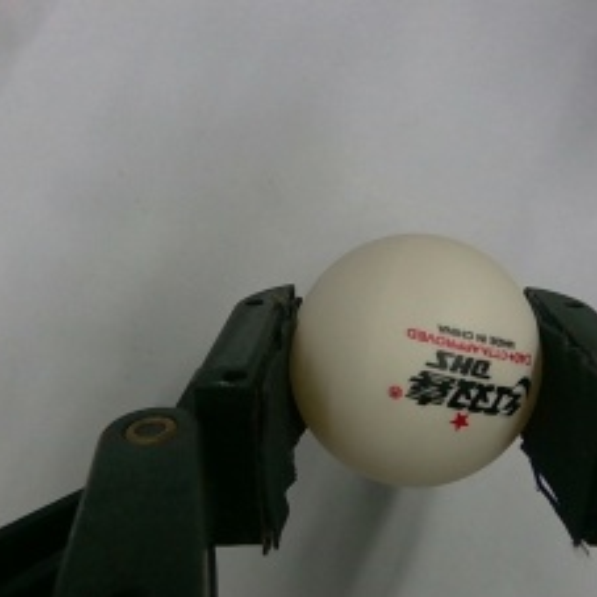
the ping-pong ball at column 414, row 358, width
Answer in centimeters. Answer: 3.4 centimeters
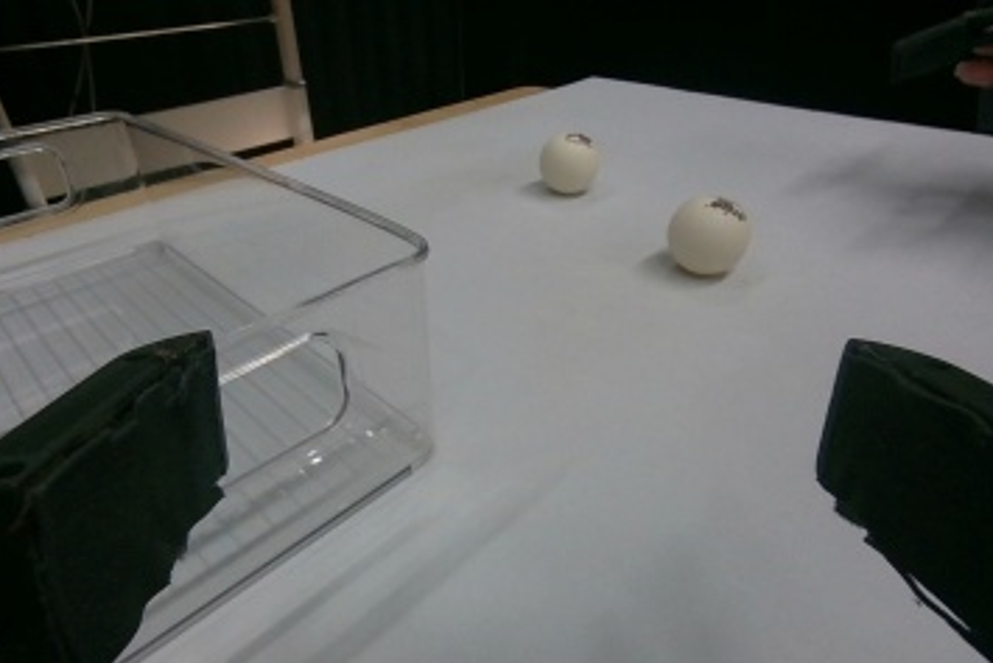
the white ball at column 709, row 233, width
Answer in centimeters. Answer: 3.8 centimeters
